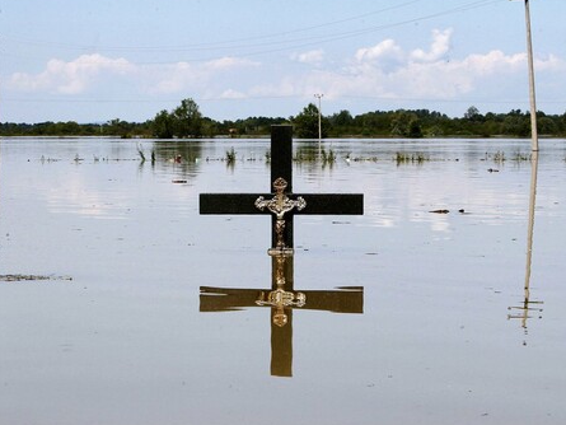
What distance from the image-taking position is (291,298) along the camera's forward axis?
10452 mm

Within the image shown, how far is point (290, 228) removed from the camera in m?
14.3

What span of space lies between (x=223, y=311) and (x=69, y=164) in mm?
43837

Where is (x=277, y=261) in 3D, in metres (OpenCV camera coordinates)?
(-0.06, 0.61, 13.33)

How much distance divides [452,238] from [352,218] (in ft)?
14.2

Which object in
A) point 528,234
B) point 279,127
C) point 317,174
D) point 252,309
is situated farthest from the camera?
point 317,174

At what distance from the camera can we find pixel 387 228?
18041mm

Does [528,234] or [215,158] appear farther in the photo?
[215,158]

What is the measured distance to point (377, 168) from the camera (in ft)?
156

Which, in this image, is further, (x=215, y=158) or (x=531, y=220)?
(x=215, y=158)

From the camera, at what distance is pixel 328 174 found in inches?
1613

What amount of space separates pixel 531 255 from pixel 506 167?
34.3m

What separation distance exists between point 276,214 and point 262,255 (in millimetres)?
617

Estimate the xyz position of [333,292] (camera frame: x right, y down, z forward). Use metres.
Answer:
(0.52, 0.81, 10.89)

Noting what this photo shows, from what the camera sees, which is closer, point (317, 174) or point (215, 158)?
point (317, 174)

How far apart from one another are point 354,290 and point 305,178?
2631 cm

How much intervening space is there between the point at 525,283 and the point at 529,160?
47373mm

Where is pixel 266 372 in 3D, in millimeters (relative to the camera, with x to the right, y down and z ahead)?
(-113, 1087, 7279)

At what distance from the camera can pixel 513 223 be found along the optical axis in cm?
1871

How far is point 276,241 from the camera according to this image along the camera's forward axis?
14191mm

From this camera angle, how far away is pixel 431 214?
2079cm

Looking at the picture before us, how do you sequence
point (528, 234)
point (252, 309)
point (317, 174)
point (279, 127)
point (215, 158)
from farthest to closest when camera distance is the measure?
1. point (215, 158)
2. point (317, 174)
3. point (528, 234)
4. point (279, 127)
5. point (252, 309)

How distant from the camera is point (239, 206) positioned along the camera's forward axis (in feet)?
46.1
